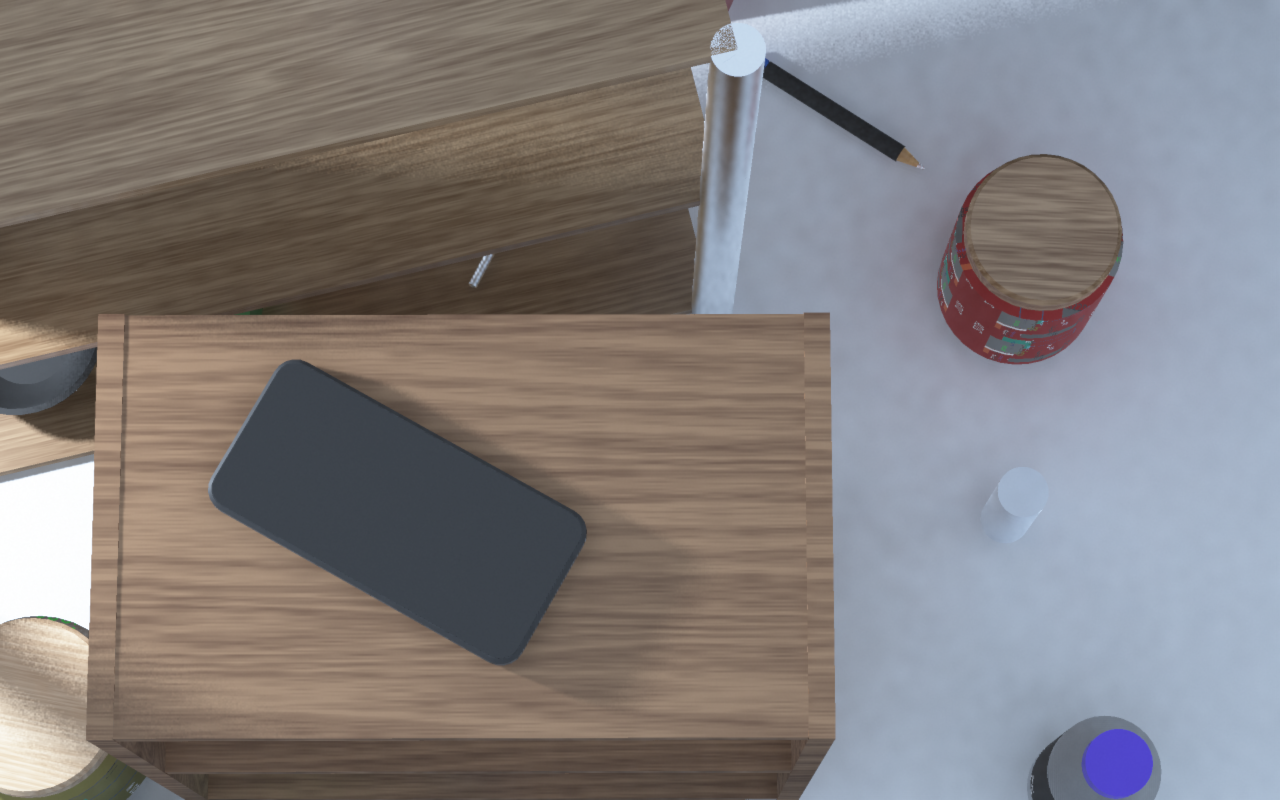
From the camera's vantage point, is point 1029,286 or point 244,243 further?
point 1029,286

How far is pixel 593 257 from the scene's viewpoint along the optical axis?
1.684 metres

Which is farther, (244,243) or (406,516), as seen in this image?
(244,243)

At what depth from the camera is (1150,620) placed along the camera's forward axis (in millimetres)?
1658

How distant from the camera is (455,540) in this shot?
134.1cm

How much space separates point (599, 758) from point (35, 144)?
15.65 inches

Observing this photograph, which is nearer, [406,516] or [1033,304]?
[406,516]

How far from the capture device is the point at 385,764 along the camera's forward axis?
1.483 m

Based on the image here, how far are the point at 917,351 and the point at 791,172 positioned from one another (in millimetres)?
110

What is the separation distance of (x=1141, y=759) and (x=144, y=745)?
438 mm

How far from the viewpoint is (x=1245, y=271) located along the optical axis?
1692 millimetres

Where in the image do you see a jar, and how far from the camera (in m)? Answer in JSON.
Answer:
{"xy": [1029, 258], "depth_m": 1.564}

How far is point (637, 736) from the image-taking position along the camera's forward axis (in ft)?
4.378

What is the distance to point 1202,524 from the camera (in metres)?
1.667

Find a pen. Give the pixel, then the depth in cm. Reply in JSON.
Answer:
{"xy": [838, 114], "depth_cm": 169.8}

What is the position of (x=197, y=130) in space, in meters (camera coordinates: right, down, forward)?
(-0.163, -0.100, 1.254)

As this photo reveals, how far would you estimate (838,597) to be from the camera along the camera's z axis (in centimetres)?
166.0

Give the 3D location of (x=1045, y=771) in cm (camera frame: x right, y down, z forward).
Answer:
(18.7, 17.1, 156.8)

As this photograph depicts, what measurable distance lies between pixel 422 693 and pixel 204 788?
313 mm
